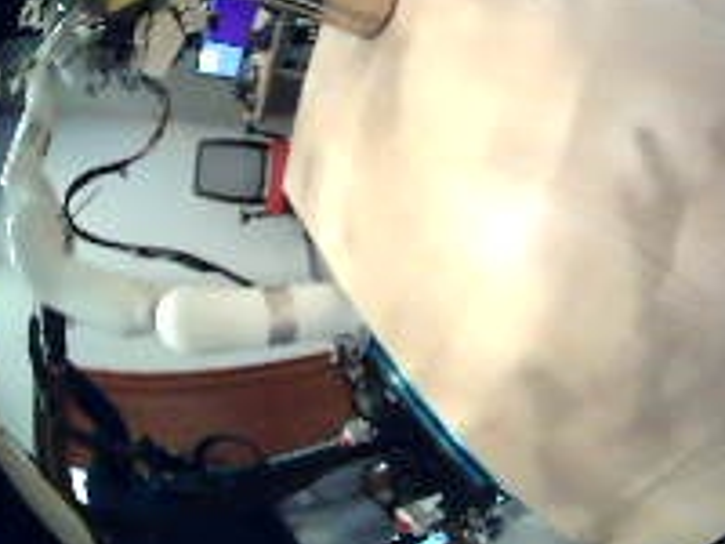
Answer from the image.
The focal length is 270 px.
- I need to know: is the surface at (422, 244) nearer the camera than the surface at (309, 212) is?
= Yes
- Please report the distance between the lens and the surface at (164, 161). Measure in inches. Number only.
= 74.8
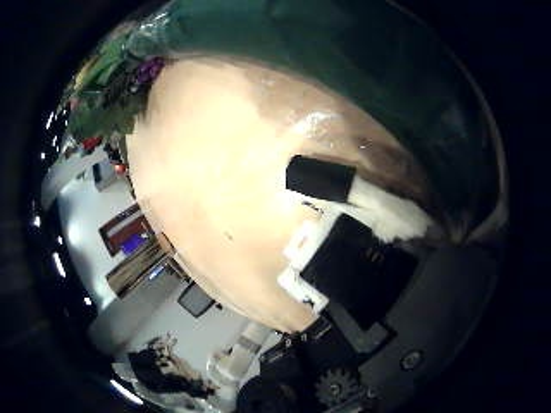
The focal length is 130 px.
- I need to know: is the surface at (229, 112) nearer the camera than the surface at (214, 169) is?
= Yes
- Please report the distance between the lens and the surface at (216, 205). Measure in inches. Number only.
= 4.2
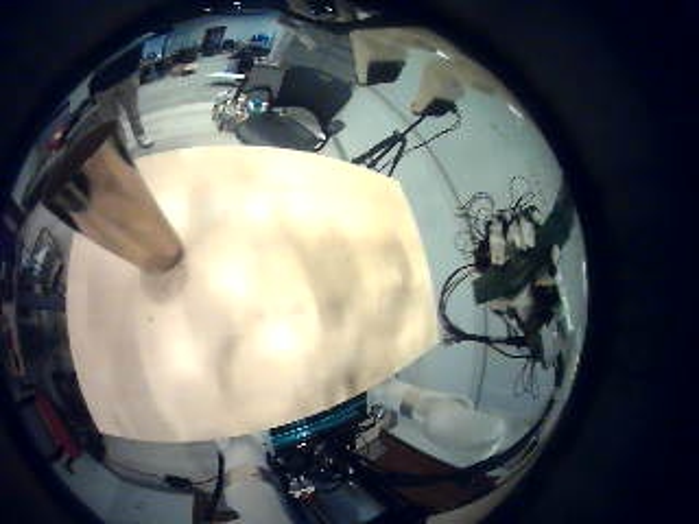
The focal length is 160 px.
- I need to know: is the surface at (295, 337) nearer the camera than the surface at (398, 304) is?
= Yes
- Please report the distance between the lens and the surface at (241, 387). Measure in inches. Number only.
= 11.9
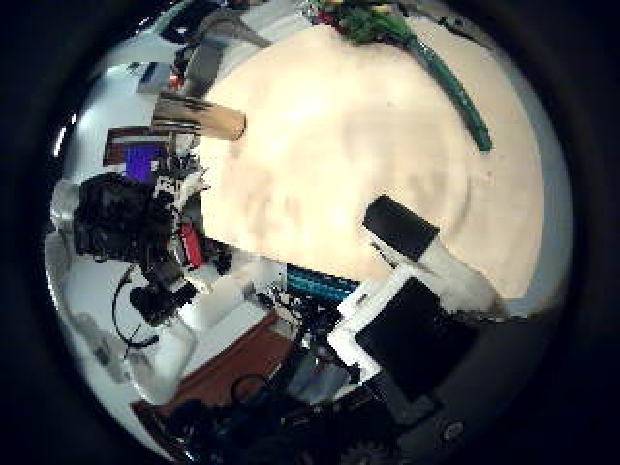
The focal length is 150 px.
- I need to know: is the surface at (179, 200) nearer the camera than the surface at (268, 324) is?
= Yes
- Please report the distance between the lens and the surface at (283, 175). Measure in inches. Number only.
= 14.3
